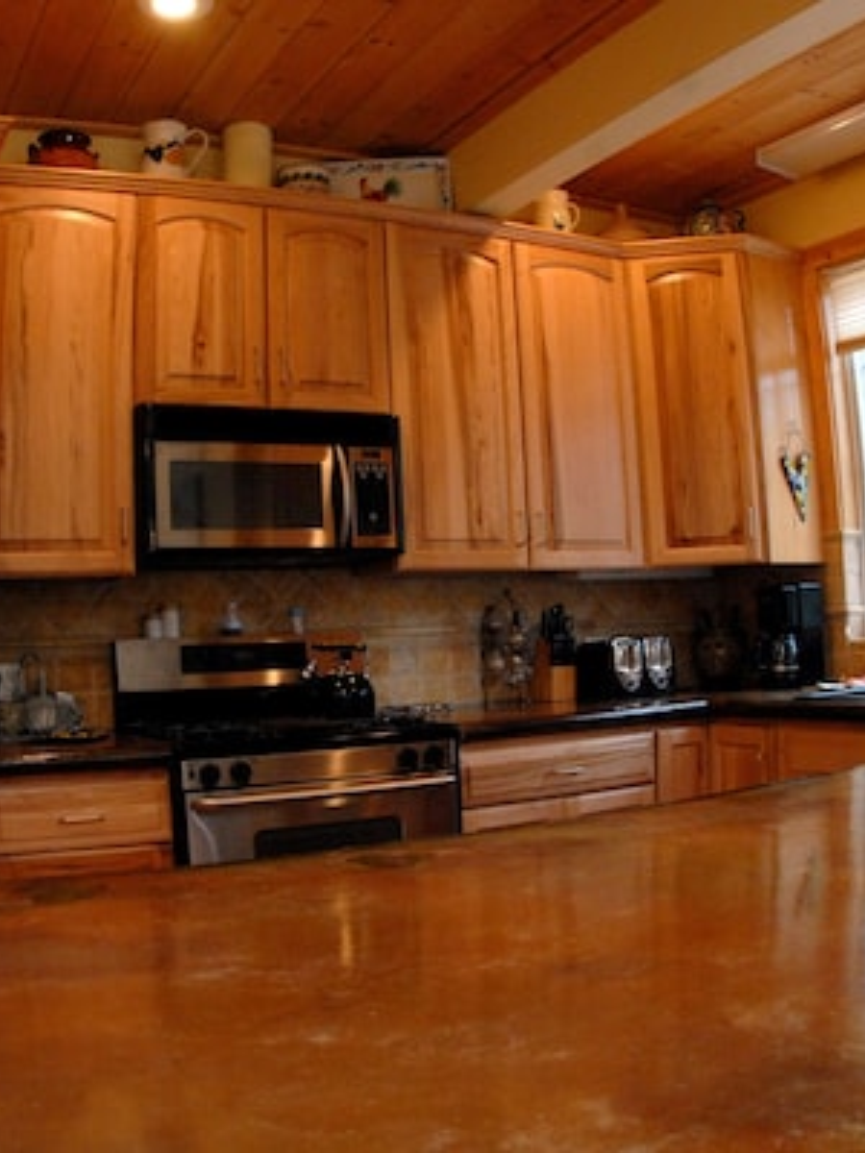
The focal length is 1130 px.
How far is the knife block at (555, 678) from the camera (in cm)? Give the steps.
Edges: (545, 644), (545, 704)
True size ≈ 19.7 cm
Size in the image = 704 - 644 = 60 px
Depth = focal length × true size / size in the image = 1130 × 19.7 / 60 = 371.0 cm
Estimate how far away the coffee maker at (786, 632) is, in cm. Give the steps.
Edges: (789, 581), (792, 686)
True size ≈ 35.2 cm
Size in the image = √((792 - 789)² + (686 - 581)²) = 105 px
Depth = focal length × true size / size in the image = 1130 × 35.2 / 105 = 378.8 cm
